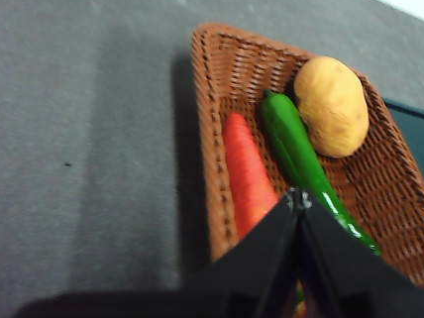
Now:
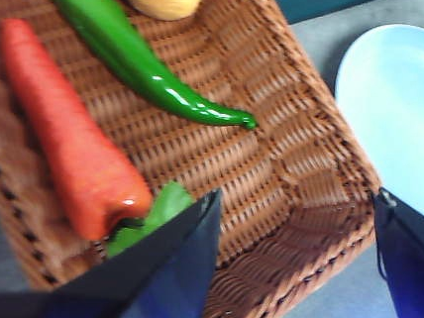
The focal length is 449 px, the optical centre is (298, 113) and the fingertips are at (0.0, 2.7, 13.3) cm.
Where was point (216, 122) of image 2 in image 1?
[351, 234]
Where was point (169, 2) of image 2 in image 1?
[339, 139]
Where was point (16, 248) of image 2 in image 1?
[216, 219]
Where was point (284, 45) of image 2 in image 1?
[421, 192]
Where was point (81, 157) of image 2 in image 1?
[261, 195]
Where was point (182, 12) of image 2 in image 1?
[345, 150]
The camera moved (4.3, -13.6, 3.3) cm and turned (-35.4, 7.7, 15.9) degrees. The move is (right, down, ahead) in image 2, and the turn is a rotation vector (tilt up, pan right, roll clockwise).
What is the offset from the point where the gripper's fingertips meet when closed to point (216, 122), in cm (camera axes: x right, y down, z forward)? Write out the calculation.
In image 1: (351, 234)
Lens distortion: small
Without the rotation = (351, 234) rotated by (35.4, -7.7, -15.9) degrees = (282, -61)
Disparity in y = -61 - 122 = -183 px
Pixels from centre = -61 - 113 = -174 px
Depth = (focal length × move down - pixels from centre × move ahead) / disparity = (449 × (-13.6) - (-174) × 3.3) / (-183) = (-6106.4 - (-574.2)) / (-183) = -5532.2 / (-183) = 30.2 cm
Right of the camera = (x - centre x) × depth / focal length = (216 - 298) × 30.2 / 449 = -5.5 cm
Down from the camera = (y - centre y) × depth / focal length = (122 - 113) × 30.2 / 449 = 0.6 cm
Offset = (right, down, depth) - fingertips = (-5.5, 0.6, 30.2) - (0.0, 2.7, 13.3) = (-5.5, -2.1, 16.9) cm
If I closed now, would that point be between the fingertips? no
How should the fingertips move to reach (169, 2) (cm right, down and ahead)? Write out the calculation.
In image 1: (339, 139)
Lens distortion: small
Without the rotation = (339, 139) rotated by (35.4, -7.7, -15.9) degrees = (241, -170)
Disparity in y = -170 - 2 = -172 px
Pixels from centre = -170 - 113 = -283 px
Depth = (focal length × move down - pixels from centre × move ahead) / disparity = (449 × (-13.6) - (-283) × 3.3) / (-172) = (-6106.4 - (-933.9)) / (-172) = -5172.5 / (-172) = 30.1 cm
Right of the camera = (x - centre x) × depth / focal length = (169 - 298) × 30.1 / 449 = -8.6 cm
Down from the camera = (y - centre y) × depth / focal length = (2 - 113) × 30.1 / 449 = -7.4 cm
Offset = (right, down, depth) - fingertips = (-8.6, -7.4, 30.1) - (0.0, 2.7, 13.3) = (-8.6, -10.1, 16.8) cm
If I closed now, would that point be between the fingertips? no
